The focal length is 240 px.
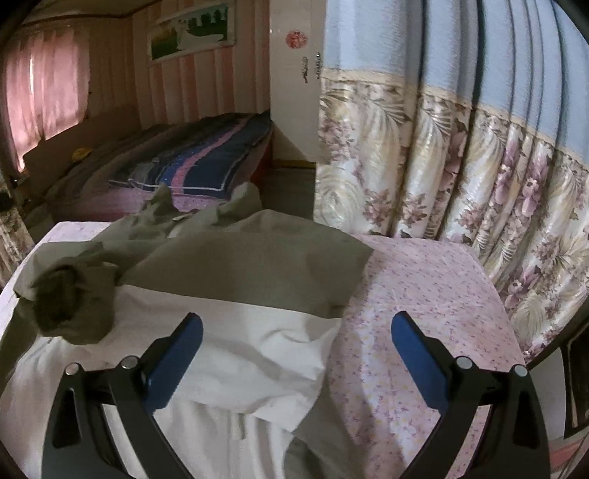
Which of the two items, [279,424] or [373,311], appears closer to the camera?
[279,424]

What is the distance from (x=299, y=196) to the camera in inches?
76.71

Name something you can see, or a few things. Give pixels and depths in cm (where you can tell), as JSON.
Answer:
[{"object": "pink floral sheet", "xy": [429, 299], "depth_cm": 24.9}, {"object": "jacket", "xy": [234, 269]}, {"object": "olive cuff", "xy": [69, 303]}]

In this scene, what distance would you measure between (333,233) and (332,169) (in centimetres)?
15.0

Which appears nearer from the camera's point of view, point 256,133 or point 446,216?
point 446,216

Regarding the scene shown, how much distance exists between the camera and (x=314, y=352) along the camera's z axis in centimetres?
18.3

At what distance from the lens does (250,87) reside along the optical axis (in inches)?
95.39

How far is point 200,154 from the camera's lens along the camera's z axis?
1301mm

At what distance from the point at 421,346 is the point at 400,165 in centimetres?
28.0

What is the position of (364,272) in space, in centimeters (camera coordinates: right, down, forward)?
(8.9, 4.1, 28.8)

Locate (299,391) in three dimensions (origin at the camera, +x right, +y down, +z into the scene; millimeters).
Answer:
(4, 117, 154)

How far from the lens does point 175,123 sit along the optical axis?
8.906 feet

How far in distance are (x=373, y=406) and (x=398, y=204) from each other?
0.282 metres

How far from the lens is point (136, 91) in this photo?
2.351 meters

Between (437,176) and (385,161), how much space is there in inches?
3.40

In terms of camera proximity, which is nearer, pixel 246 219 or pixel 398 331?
pixel 398 331

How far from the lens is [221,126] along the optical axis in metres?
1.992

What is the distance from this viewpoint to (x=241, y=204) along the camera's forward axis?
0.348 m
